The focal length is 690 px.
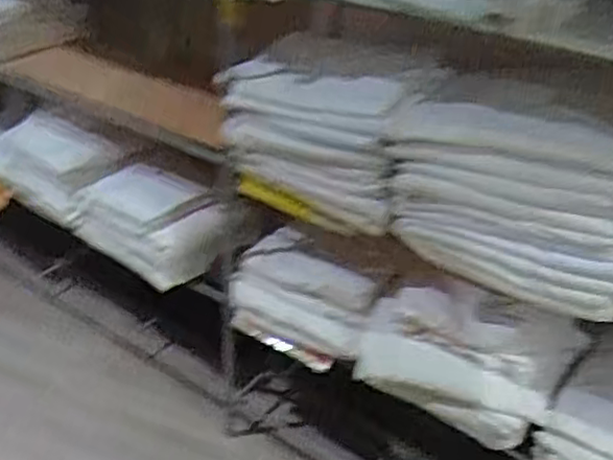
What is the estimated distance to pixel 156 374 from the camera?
1915mm

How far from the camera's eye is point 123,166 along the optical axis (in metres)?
1.73

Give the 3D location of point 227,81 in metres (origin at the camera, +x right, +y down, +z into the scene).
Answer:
(-0.147, -0.275, 1.279)

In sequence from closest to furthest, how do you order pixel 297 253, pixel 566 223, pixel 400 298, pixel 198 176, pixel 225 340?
pixel 566 223 → pixel 400 298 → pixel 297 253 → pixel 198 176 → pixel 225 340

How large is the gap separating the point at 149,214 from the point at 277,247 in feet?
1.33

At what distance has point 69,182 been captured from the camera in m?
1.77

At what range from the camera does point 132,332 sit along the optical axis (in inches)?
76.78

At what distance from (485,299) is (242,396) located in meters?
0.82

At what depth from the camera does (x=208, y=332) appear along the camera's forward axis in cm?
188.5

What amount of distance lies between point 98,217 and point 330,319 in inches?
24.39

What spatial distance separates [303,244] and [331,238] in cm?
8.2

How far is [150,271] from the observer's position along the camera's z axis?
1.62 m

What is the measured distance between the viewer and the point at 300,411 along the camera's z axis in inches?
69.43

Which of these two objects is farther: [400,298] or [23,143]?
[23,143]

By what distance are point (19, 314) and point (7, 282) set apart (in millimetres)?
315

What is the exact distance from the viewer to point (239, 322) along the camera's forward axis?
149.9 centimetres

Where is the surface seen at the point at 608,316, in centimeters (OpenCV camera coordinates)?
(44.9, 12.8, 102.9)

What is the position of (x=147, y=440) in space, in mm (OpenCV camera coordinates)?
(-387, 512, 1686)

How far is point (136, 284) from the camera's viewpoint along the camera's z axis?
6.068 ft

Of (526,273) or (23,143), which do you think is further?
(23,143)

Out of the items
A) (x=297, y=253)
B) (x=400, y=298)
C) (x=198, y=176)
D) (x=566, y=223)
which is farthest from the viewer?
(x=198, y=176)

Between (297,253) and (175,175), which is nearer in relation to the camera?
(297,253)

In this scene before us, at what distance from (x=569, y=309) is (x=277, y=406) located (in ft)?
3.10
